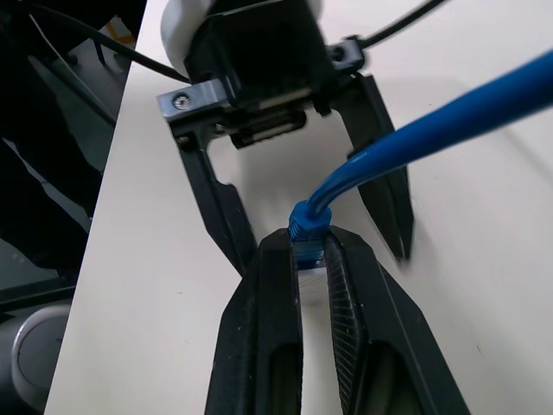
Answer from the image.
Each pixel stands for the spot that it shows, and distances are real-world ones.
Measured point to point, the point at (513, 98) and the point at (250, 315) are 53 mm apart.
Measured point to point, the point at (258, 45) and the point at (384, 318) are 90 mm apart.
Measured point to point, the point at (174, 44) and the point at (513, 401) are 177 mm apart.
